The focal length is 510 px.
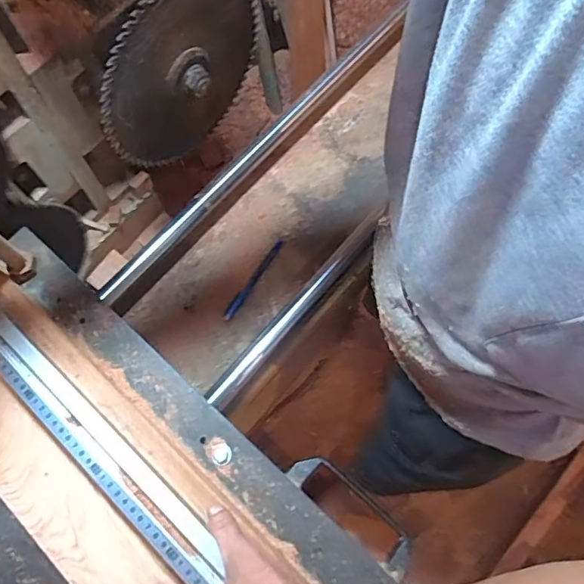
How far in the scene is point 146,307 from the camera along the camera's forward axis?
27.07 inches

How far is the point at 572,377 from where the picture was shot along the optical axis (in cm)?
32.5

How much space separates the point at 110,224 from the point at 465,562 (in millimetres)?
1099

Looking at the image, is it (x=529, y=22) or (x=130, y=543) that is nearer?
(x=529, y=22)

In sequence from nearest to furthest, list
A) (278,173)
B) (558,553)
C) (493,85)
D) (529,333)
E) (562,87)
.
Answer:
(562,87) < (493,85) < (529,333) < (278,173) < (558,553)

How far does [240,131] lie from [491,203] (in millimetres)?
1365

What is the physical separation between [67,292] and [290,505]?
12.99 inches

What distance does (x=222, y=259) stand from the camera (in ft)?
2.33

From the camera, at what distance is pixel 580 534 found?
3.996ft

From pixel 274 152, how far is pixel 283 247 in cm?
15.3

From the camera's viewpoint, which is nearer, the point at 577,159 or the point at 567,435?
the point at 577,159

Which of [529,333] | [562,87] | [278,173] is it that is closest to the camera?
[562,87]

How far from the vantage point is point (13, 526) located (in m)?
0.47

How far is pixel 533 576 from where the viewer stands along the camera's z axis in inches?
13.73

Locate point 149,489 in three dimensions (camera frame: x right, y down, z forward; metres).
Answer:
(-0.131, 0.179, 0.458)

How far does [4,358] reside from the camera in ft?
1.60

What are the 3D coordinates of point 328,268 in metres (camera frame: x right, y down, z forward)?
(0.045, -0.031, 0.660)

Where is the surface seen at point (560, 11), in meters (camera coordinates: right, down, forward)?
(0.112, -0.118, 0.220)

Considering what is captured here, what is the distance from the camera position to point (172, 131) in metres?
0.80

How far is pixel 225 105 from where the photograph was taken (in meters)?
0.84

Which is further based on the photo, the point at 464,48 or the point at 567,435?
the point at 567,435

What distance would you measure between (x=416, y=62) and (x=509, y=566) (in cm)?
122.2

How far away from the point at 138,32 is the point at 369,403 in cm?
106.0
